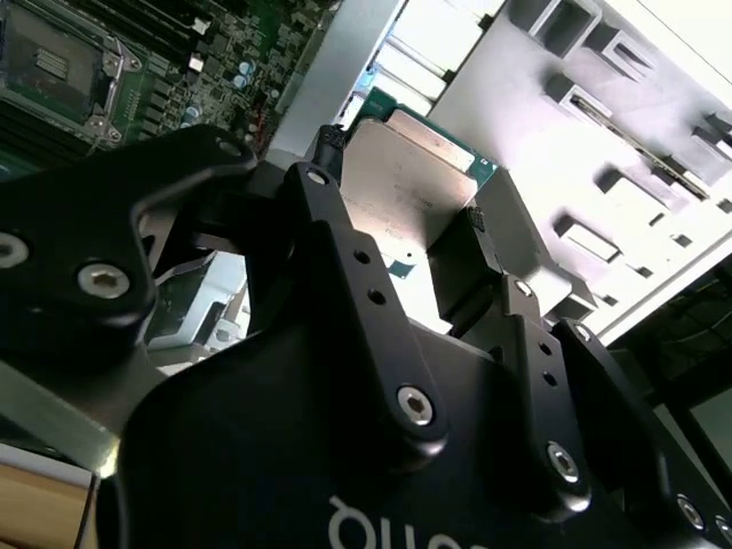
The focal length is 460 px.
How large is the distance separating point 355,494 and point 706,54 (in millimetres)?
373

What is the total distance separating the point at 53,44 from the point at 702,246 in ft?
1.693

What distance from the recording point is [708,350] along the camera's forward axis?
60.63 inches

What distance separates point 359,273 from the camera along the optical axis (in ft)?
0.280

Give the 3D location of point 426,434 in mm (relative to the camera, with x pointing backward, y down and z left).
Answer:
(-64, 23, -9)

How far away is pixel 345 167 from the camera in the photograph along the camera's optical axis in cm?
14.3

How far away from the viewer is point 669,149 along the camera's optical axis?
1.082 feet

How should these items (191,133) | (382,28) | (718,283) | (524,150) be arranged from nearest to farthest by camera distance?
(191,133)
(382,28)
(524,150)
(718,283)

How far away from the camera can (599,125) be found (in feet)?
1.052

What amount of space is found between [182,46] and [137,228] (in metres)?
0.264

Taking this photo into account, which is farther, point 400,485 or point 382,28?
point 382,28

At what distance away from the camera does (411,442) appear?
62 mm

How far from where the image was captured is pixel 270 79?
300mm

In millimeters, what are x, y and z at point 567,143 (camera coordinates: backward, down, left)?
(-332, -95, -150)

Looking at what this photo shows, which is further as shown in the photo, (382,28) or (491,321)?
(382,28)

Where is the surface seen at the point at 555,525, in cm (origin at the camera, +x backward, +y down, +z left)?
(-7.2, 4.0, -3.1)

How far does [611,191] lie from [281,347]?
0.339m

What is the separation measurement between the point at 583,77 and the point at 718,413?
4.401 feet

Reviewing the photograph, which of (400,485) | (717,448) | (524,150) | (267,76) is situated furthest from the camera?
(717,448)

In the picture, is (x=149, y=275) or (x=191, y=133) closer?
(x=149, y=275)

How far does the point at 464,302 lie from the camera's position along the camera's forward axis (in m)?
0.138

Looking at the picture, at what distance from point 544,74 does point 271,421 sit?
1.043ft

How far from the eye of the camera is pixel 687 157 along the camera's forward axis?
332mm
